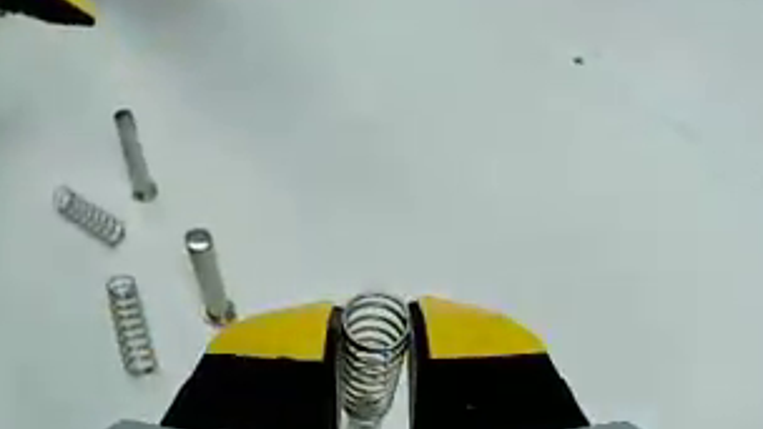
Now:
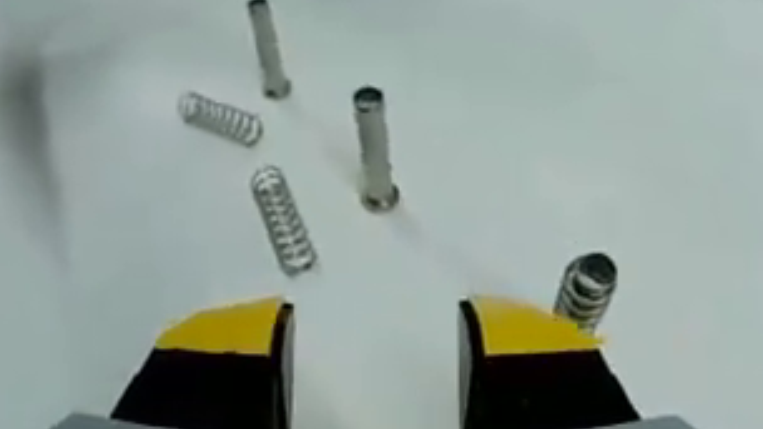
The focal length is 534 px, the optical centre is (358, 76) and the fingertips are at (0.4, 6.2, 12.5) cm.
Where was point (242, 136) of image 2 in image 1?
[106, 236]
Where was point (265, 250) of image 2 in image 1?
[114, 351]
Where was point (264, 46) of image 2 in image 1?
[131, 154]
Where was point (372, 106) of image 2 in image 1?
[203, 247]
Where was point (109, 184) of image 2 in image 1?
out of view
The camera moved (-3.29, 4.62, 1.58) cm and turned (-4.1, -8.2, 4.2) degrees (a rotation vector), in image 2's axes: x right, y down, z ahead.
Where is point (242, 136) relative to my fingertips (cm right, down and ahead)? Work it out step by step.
Same point in image 1: (106, 236)
Lens distortion: too large to triangulate
Depth by eye ≈ 26.6 cm
Right of the camera ≈ -5.9 cm
Down from the camera ≈ 3.1 cm
From the fingertips = (right, down, depth) - fingertips = (-5.9, 3.1, 26.6) - (0.4, 6.2, 12.5) = (-6.3, -3.1, 14.1) cm
Is that point where the fingertips would close? no
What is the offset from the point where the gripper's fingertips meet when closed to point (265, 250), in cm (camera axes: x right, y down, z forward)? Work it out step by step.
Same point in image 1: (114, 351)
Lens distortion: too large to triangulate
Depth by eye ≈ 21.2 cm
Right of the camera ≈ -3.9 cm
Down from the camera ≈ 7.3 cm
From the fingertips = (right, down, depth) - fingertips = (-3.9, 7.3, 21.2) - (0.4, 6.2, 12.5) = (-4.3, 1.1, 8.7) cm
Is that point where the fingertips would close? no
